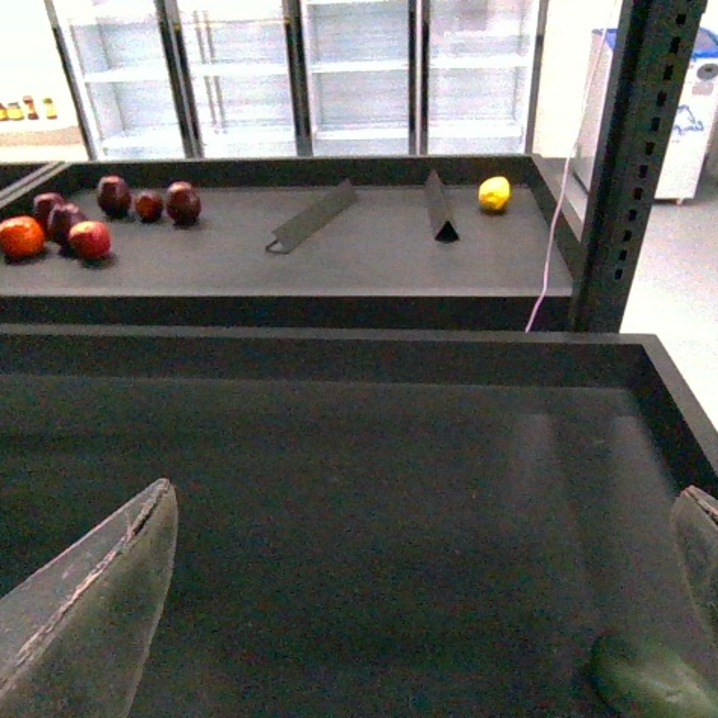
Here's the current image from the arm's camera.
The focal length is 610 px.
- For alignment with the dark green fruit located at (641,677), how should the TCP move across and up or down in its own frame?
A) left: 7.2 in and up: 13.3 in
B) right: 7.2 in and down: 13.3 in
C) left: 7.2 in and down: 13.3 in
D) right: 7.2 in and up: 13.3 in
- B)
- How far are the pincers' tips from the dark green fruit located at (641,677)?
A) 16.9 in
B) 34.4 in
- A)
